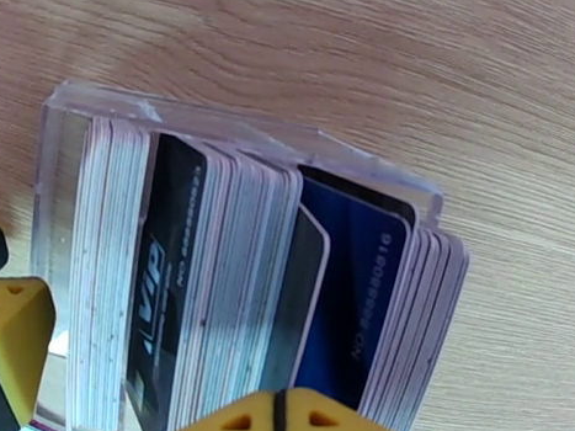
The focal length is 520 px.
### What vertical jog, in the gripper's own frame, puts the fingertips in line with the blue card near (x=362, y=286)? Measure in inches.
up by 0.7 inches

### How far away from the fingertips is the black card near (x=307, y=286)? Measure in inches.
1.0 inches

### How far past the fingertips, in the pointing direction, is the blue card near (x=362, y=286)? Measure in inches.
0.6 inches

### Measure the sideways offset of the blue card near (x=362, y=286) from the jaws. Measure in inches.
right by 0.6 inches

